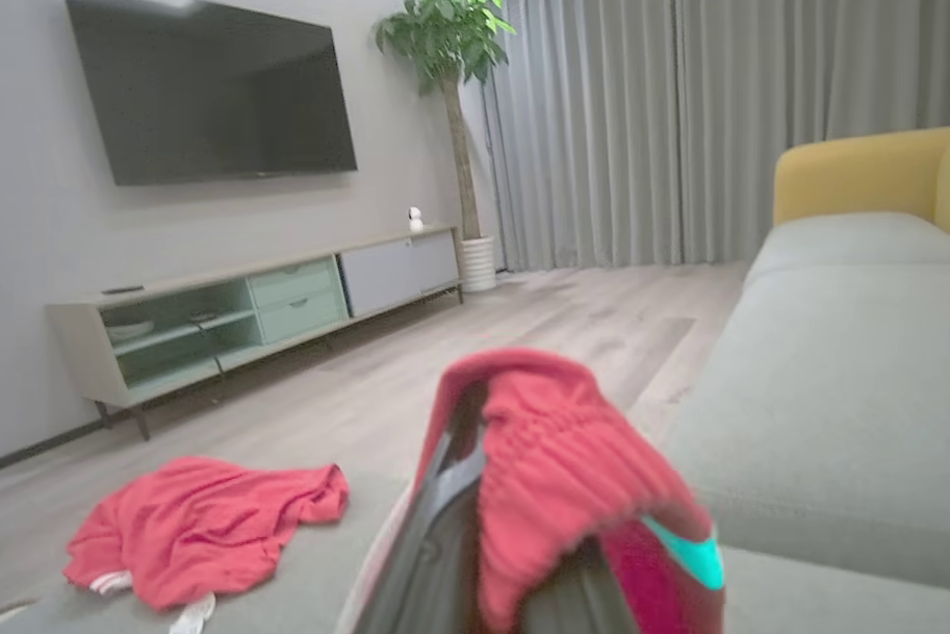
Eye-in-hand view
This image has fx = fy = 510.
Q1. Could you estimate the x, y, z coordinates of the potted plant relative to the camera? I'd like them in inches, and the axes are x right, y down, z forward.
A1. (-10.4, -76.3, 117.7)

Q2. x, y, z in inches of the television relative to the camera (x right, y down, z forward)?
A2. (-47.0, -46.5, 84.6)

